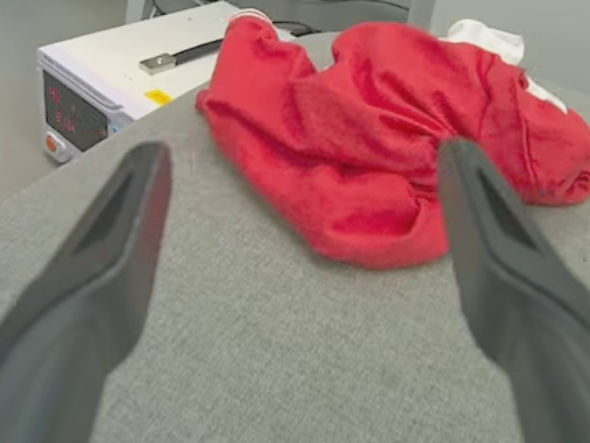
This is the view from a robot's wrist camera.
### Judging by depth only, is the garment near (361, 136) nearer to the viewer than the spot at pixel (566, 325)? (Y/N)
N

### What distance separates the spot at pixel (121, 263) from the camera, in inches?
~3.2 inches

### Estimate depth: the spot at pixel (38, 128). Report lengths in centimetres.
~99.5 centimetres

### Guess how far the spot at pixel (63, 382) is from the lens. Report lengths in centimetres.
~7.2 centimetres

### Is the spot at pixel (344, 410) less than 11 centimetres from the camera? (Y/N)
N

